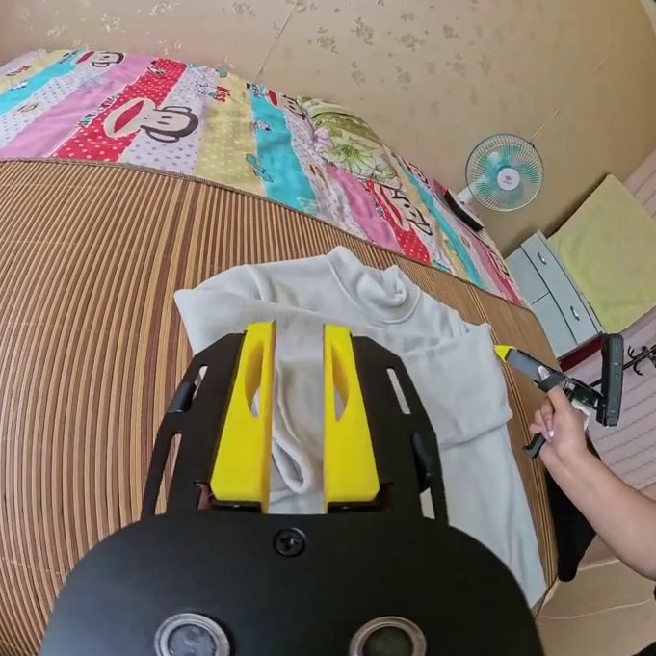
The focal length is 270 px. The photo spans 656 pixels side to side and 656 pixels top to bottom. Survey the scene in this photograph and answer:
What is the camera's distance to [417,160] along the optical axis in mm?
1231

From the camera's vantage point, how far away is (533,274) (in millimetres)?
1833

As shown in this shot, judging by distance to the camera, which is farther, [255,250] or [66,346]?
[255,250]

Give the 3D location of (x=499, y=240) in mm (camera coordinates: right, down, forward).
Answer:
(1400, -704, 1907)

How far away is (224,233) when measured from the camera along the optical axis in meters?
0.313

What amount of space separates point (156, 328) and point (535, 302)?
2.411m

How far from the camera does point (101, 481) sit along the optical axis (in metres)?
0.130

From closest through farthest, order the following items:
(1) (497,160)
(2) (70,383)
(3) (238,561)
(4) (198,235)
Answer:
(3) (238,561)
(2) (70,383)
(4) (198,235)
(1) (497,160)

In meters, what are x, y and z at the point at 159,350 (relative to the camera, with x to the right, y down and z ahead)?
(-0.144, 0.019, 0.204)

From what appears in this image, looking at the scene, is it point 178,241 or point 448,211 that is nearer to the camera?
point 178,241

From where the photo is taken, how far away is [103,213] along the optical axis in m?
0.225

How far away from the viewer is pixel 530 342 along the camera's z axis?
0.855 metres

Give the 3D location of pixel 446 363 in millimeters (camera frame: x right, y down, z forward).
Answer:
(194, 57, 421)

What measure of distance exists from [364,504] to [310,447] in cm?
16.7

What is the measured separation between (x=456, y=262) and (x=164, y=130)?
0.843 m

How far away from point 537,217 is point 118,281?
2600 millimetres

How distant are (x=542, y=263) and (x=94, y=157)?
2574 millimetres

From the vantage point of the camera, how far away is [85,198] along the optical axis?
0.218m

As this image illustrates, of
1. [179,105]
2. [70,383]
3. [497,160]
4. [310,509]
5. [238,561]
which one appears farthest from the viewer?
[497,160]

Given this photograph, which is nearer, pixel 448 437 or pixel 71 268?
pixel 71 268

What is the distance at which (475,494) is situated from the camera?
1.078ft

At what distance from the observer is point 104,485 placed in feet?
0.426

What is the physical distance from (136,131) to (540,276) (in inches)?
98.61
